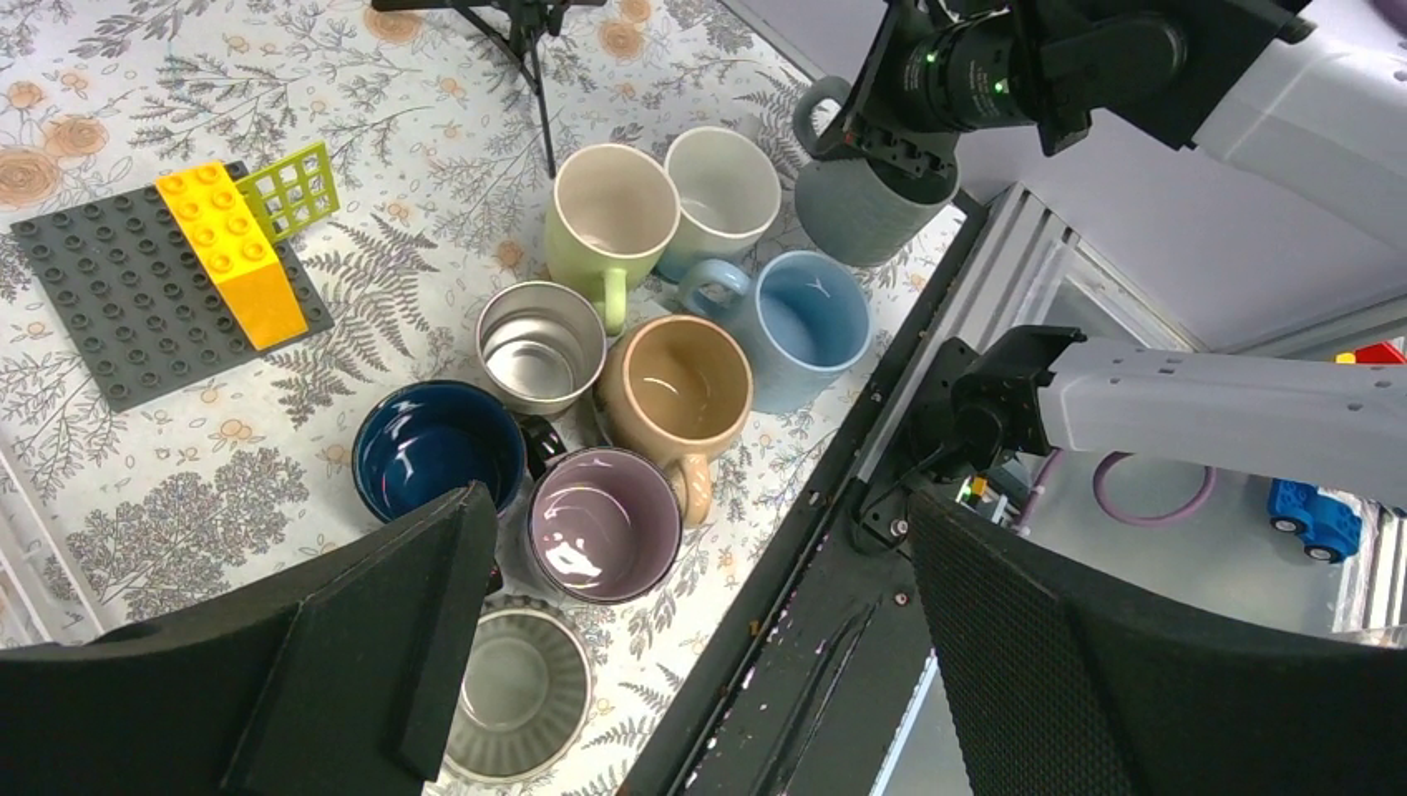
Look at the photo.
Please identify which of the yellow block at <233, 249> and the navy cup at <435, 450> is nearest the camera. The yellow block
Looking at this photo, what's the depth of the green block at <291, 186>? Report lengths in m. Roughly 0.419 m
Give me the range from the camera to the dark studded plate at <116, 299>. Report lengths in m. Roughly 0.422 m
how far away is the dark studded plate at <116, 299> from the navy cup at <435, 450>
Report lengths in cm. Roughly 20.4 cm
